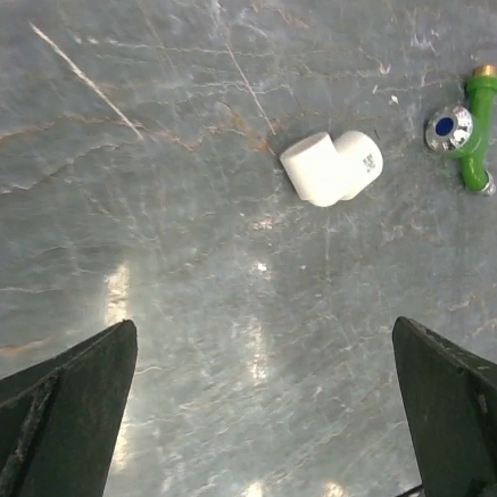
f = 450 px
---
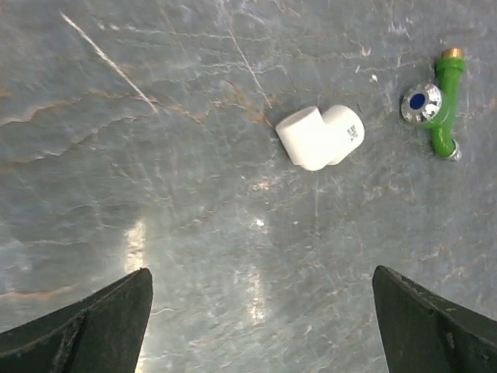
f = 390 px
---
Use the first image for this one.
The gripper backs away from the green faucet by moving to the left.
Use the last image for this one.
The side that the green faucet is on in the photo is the right.
